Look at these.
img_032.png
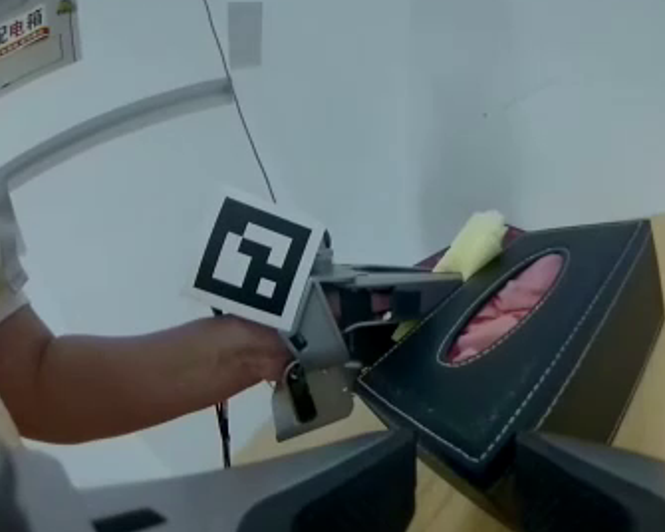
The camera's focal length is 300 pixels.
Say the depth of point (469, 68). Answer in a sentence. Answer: It's 41.4 centimetres away.
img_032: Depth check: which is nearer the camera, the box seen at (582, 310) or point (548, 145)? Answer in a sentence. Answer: Pretty sure it's the box seen at (582, 310).
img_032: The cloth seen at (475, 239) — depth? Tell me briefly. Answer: 22.7 centimetres from the camera.
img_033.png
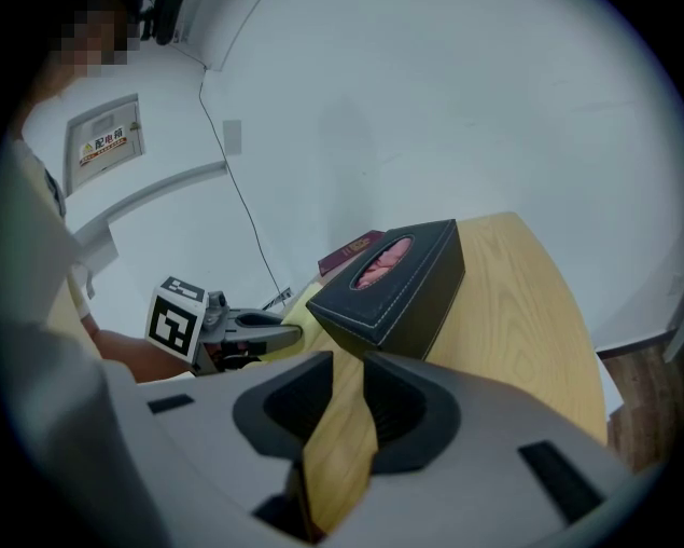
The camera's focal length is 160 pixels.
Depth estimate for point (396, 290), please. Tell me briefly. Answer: Close to 14.5 centimetres.
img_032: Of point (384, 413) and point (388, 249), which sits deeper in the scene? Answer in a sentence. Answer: I'd go with point (388, 249).
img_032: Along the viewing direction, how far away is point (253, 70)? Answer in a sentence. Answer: That's 89.1 centimetres.
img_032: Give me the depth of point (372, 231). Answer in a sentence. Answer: Point (372, 231) sits about 79.5 centimetres away.
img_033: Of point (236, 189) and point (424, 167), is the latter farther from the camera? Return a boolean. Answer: False
